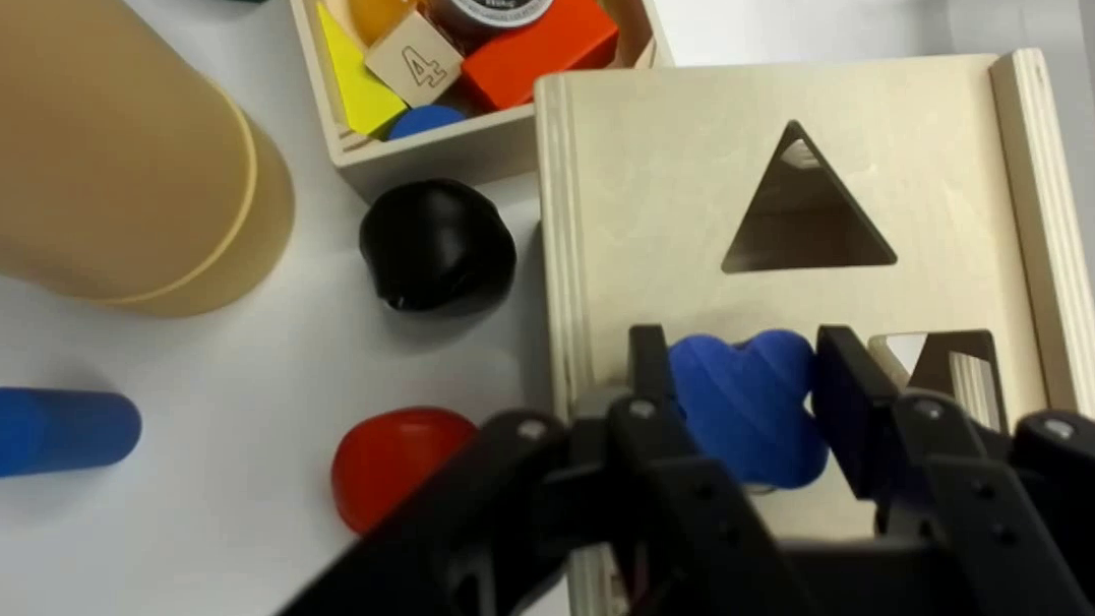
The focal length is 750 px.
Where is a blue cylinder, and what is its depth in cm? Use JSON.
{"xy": [46, 432], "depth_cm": 24.8}
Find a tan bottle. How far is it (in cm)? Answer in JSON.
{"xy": [99, 146], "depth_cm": 19.4}
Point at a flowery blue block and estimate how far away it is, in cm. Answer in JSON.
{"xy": [750, 415], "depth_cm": 16.2}
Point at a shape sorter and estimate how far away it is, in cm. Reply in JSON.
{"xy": [658, 248], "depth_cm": 19.0}
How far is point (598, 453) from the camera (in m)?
0.122
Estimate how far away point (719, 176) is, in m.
0.195
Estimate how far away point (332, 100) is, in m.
0.280
